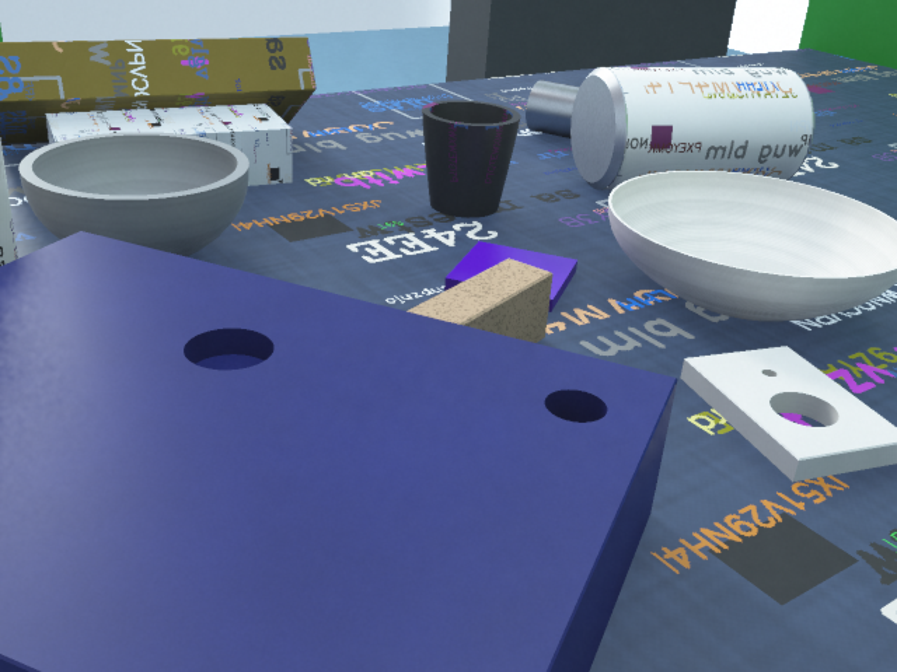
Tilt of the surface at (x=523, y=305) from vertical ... 0 degrees
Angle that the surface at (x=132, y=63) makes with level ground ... 58 degrees
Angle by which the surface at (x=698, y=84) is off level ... 29 degrees
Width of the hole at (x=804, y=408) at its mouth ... 2.3 cm
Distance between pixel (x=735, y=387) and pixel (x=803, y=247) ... 15.1 cm
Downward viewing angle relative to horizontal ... 27 degrees
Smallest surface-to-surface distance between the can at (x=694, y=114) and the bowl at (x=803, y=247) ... 4.5 cm
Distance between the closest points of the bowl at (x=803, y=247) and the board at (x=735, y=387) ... 1.6 cm
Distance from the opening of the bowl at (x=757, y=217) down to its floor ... 3.2 cm
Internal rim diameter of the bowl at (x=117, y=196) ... 8.3 cm
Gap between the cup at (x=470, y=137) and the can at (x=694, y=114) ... 5.4 cm
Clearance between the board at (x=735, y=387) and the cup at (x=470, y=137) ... 16.8 cm
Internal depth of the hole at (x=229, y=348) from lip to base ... 0.8 cm
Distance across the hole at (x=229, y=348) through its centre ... 2.4 cm
